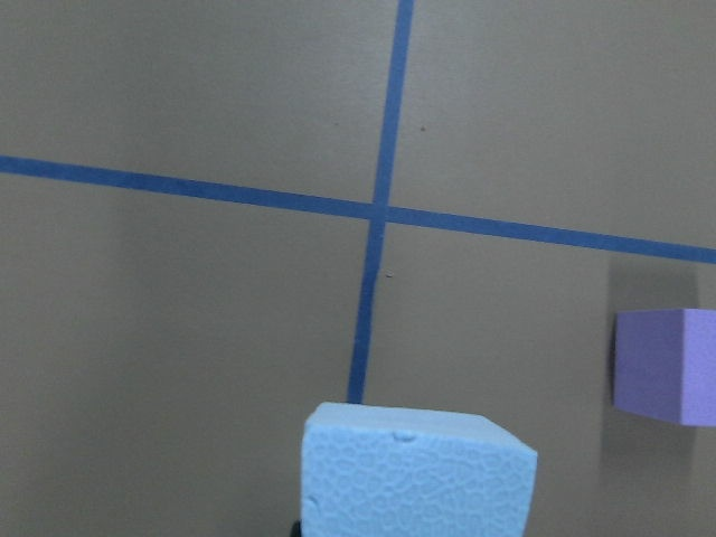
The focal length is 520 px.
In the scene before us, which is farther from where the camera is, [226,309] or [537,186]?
[537,186]

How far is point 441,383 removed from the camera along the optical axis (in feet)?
1.026

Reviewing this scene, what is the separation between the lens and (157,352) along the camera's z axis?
29.4 centimetres

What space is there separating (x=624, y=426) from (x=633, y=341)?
0.187 feet

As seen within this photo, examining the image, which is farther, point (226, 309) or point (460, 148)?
point (460, 148)

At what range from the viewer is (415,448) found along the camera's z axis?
138mm

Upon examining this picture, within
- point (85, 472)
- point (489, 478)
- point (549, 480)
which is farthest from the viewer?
point (549, 480)

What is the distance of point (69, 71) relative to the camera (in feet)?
0.992

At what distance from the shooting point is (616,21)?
35.0 centimetres

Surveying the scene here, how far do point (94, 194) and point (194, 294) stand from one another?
0.268 feet

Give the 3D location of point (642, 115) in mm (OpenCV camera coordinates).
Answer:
(191, -101, 346)

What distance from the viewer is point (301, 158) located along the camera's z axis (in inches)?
12.39

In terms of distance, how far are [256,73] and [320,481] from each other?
0.836ft

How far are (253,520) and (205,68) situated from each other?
0.267 metres

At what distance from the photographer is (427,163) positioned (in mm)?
325

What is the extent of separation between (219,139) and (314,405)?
6.63 inches

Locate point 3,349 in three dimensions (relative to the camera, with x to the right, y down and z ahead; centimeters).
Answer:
(-19.6, 4.6, 28.5)

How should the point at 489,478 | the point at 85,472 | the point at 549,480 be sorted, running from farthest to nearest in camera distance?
the point at 549,480 > the point at 85,472 > the point at 489,478

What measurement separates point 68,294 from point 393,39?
24.9 centimetres

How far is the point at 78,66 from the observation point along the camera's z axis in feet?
0.995

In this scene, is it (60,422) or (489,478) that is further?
(60,422)

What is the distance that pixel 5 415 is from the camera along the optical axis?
28.2 centimetres

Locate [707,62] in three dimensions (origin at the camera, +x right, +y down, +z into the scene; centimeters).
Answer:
(24.2, -14.2, 35.6)
